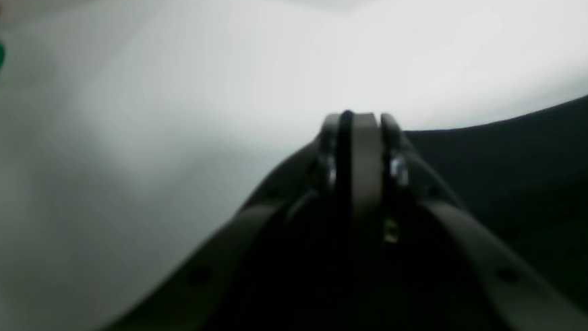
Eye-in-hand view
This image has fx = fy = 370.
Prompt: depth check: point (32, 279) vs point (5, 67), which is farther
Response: Point (5, 67).

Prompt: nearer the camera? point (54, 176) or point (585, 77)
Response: Point (585, 77).

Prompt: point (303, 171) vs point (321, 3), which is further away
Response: Point (321, 3).

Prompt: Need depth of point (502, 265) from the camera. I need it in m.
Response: ~0.061 meters.

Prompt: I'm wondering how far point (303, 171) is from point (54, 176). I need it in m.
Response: ~0.271 meters.

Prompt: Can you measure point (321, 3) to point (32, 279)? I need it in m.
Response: ~0.276 meters.

